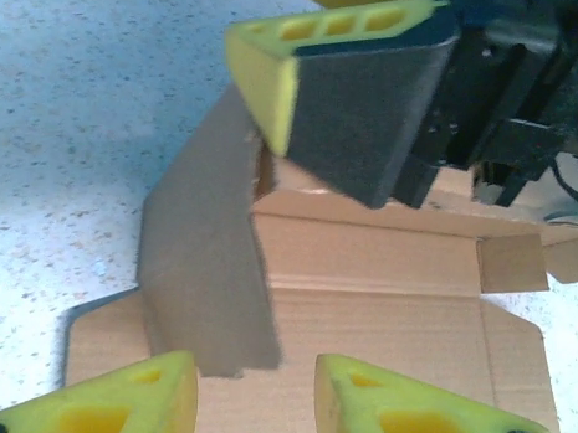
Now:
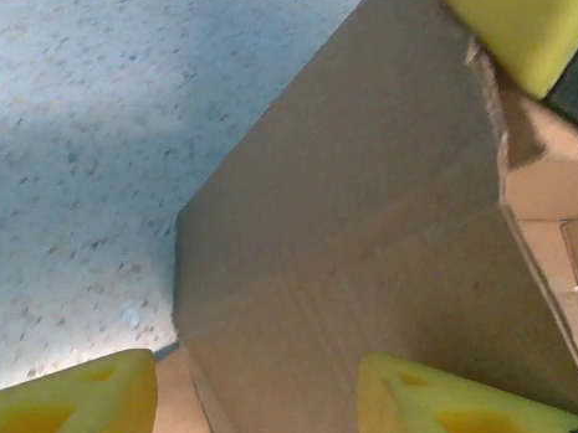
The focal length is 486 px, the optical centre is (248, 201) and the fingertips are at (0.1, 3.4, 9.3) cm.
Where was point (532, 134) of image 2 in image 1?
[272, 176]
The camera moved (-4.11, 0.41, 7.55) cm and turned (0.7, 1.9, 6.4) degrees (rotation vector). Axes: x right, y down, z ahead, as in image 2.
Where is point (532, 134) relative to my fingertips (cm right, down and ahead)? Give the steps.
In image 1: (272, 176)
Lens distortion: small
Without the rotation = (272, 176) rotated by (-0.7, -1.9, -6.4) degrees = (253, 180)
Parallax in x = 253 − 532 = -279 px
Pixels from centre = 253 − 248 = 5 px
Depth = (focal length × move right − pixels from centre × move ahead) / parallax = (486 × (-4.11) − 5 × 7.55) / (-279) = (-1997.46 − 37.75) / (-279) = -2035.21 / (-279) = 7.3 cm
Right of the camera = (x − centre x) × depth / focal length = (532 − 248) × 7.3 / 486 = 4.3 cm
Down from the camera = (y − centre y) × depth / focal length = (134 − 201) × 7.3 / 486 = -1.0 cm
Offset = (right, down, depth) − fingertips = (4.3, -1.0, 7.3) − (0.1, 3.4, 9.3) = (4.2, -4.4, -2.0) cm
Would closing now pinch that exact spot? no
